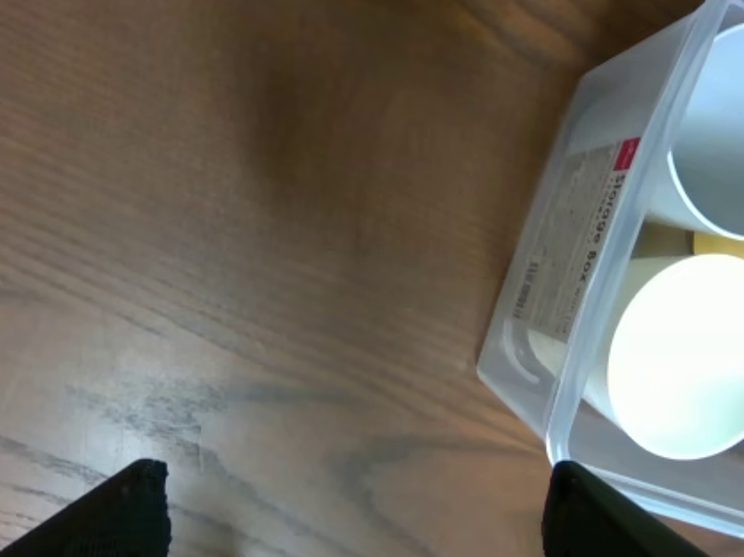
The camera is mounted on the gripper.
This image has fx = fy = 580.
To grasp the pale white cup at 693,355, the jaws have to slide right.
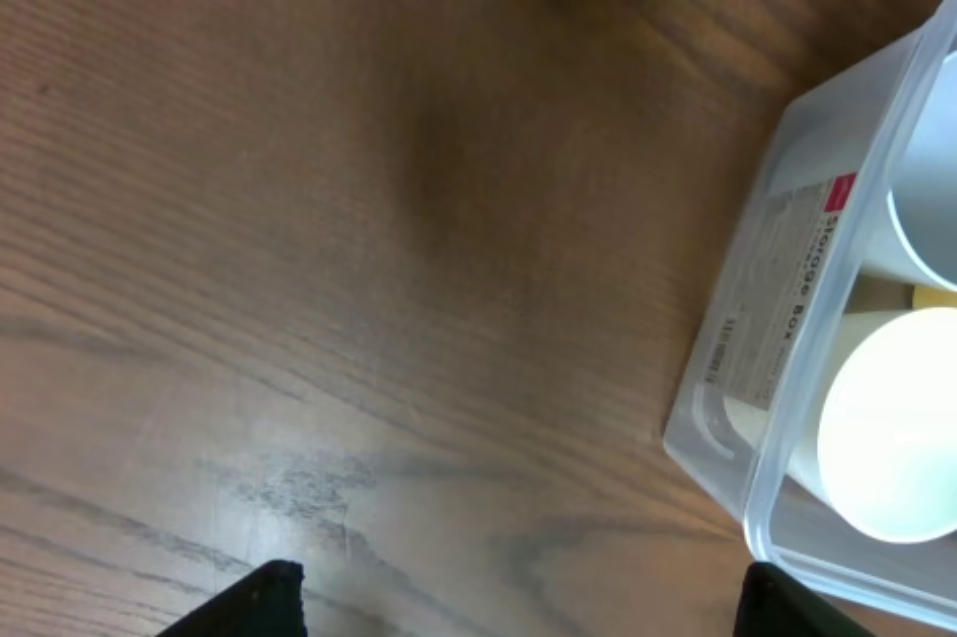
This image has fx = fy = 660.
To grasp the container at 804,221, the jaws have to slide right.
